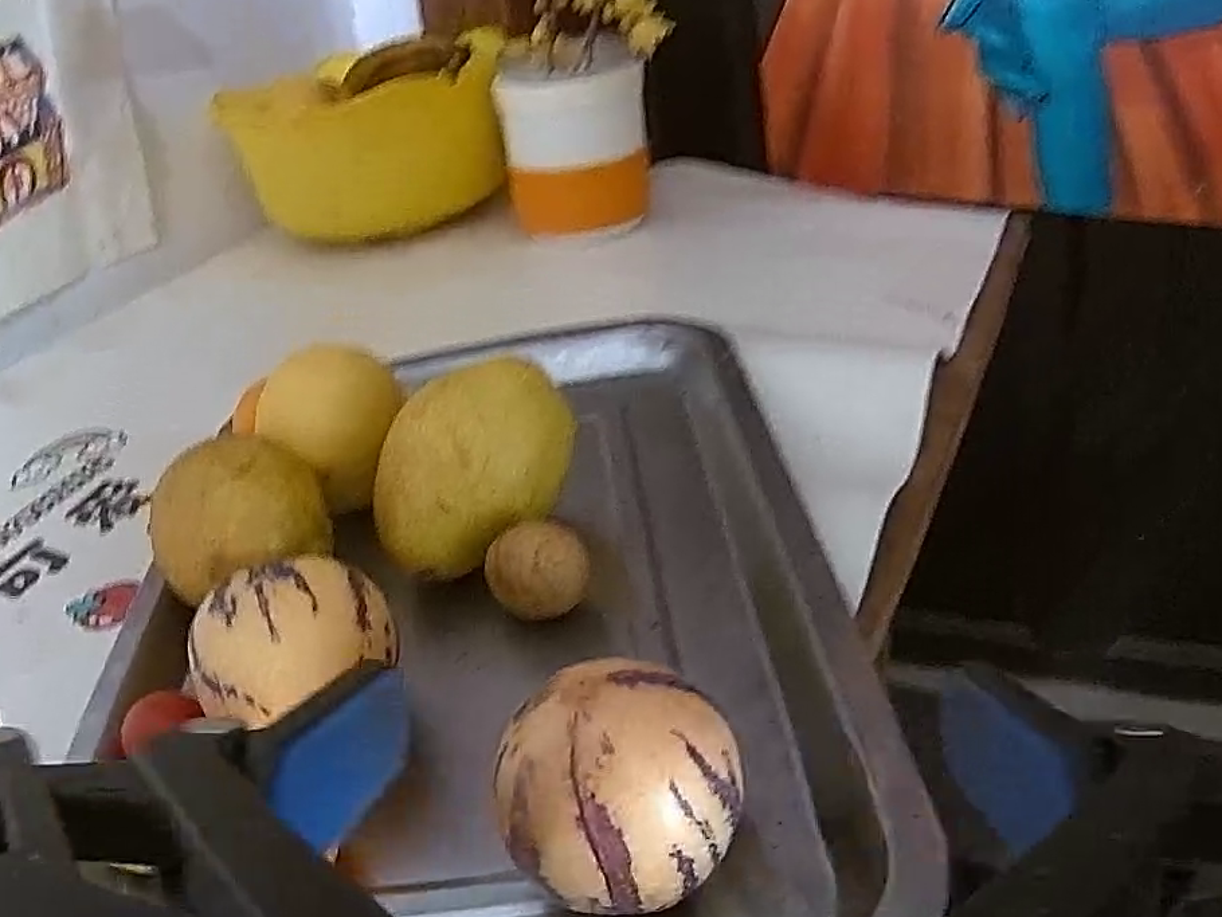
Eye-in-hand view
Input: For a 6 cm opening, is the small brown fruit at 540,560 narrow enough? Answer yes or no.
Output: Yes
Input: What's the distance from my viewpoint to the larger yellow-green fruit at 480,450?
Output: I'd say 27.7 cm.
Input: The yellow bowl or the striped fruit at 622,772, which one's closer?
Output: Pretty sure it's the striped fruit.
